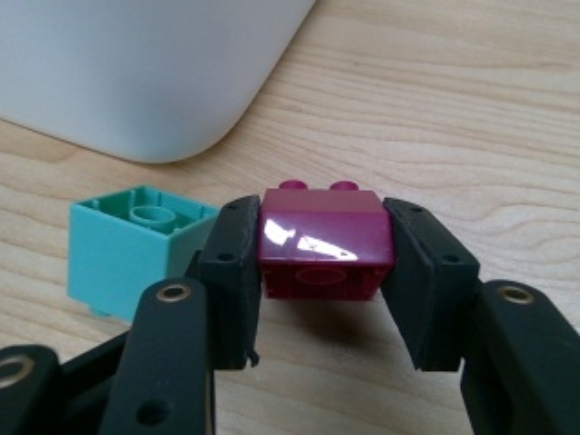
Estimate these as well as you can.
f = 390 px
nearer to lens (the spot at pixel (51, 28) / the spot at pixel (2, 214)) ... The spot at pixel (51, 28)
the spot at pixel (185, 136) distance from lens ... 124 mm
distance from camera to the spot at pixel (129, 303) ... 105 mm
the spot at pixel (377, 31) distance from lens ... 170 mm
far object the spot at pixel (118, 270) vs the spot at pixel (457, 260) ... The spot at pixel (118, 270)
